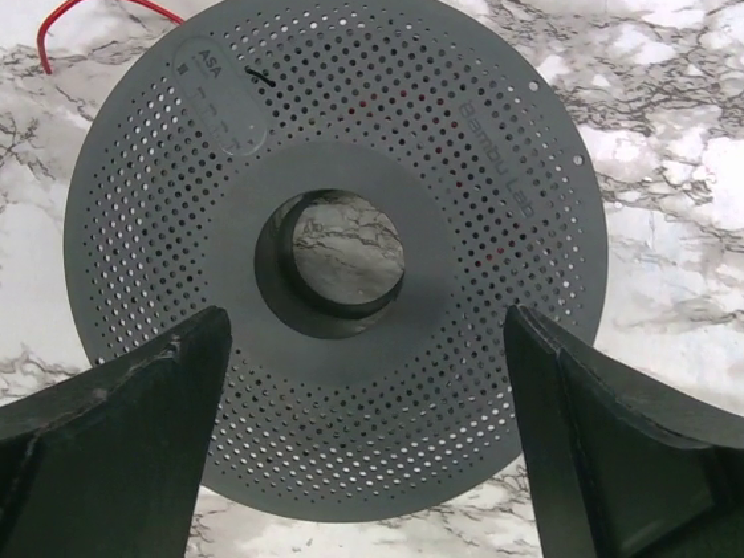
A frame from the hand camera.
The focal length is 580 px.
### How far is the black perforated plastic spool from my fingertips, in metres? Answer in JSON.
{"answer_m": 0.082}

